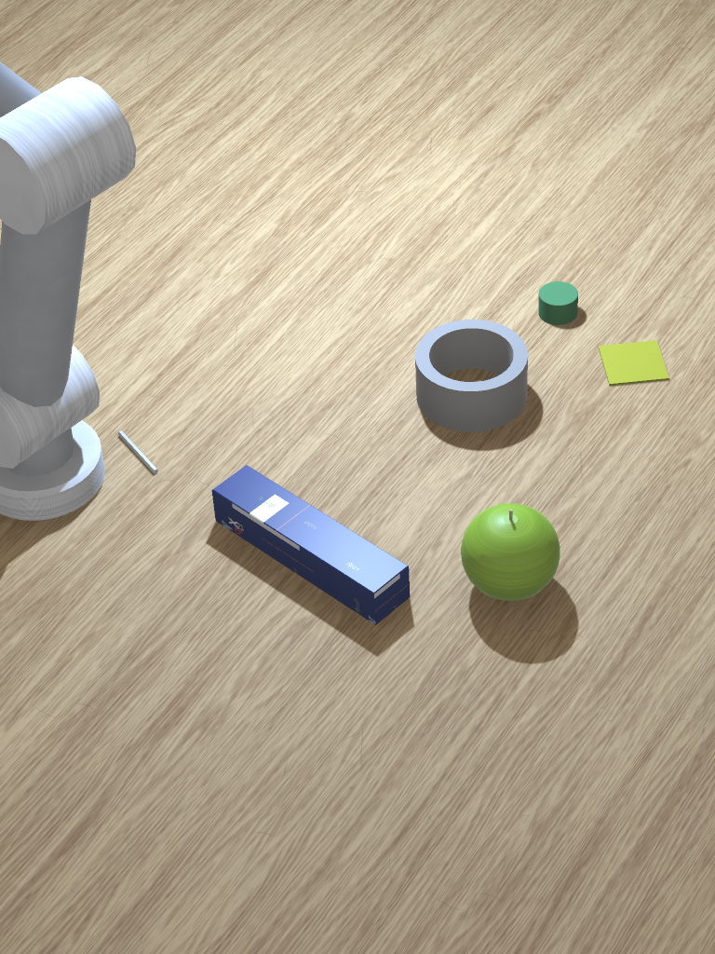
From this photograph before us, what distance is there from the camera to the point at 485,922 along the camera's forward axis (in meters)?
1.526

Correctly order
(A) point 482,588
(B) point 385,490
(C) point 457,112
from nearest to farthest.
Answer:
(A) point 482,588 → (B) point 385,490 → (C) point 457,112

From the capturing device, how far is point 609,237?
2117 millimetres

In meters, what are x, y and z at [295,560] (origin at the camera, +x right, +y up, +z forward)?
(-0.052, -0.070, 1.780)

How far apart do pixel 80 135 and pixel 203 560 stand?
0.416 m

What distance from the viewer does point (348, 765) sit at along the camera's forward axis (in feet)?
5.373

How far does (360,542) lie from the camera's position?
5.779 feet

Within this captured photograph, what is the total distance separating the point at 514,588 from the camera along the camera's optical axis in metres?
1.718

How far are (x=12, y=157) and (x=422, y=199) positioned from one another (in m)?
0.719

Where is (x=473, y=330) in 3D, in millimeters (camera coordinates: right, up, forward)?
(106, 134, 1947)

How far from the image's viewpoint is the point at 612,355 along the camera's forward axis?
6.493 feet

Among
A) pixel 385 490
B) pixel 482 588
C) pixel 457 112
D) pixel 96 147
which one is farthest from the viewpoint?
pixel 457 112

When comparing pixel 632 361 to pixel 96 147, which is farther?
pixel 632 361

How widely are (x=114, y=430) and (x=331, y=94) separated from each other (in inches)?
22.69

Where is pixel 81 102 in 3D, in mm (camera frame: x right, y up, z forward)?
(-202, 274, 1562)

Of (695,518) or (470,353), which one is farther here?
(470,353)

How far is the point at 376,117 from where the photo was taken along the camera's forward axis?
7.516 feet

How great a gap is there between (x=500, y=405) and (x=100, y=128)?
19.73 inches

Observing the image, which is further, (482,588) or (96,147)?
(482,588)

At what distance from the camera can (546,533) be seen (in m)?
1.722

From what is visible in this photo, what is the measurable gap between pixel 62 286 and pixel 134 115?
2.273ft

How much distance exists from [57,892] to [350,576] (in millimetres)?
354

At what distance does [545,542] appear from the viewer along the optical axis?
1.717 meters
